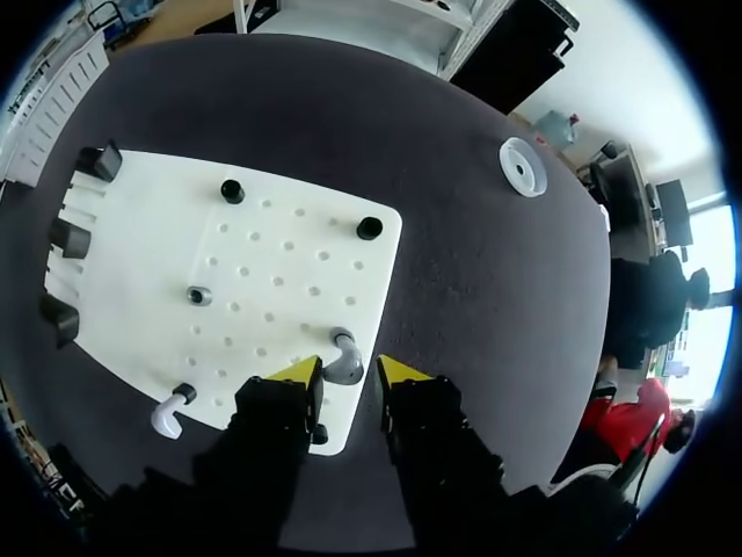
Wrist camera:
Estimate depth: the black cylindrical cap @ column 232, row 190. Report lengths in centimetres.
11.6 cm
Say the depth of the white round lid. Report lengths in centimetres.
18.8 cm
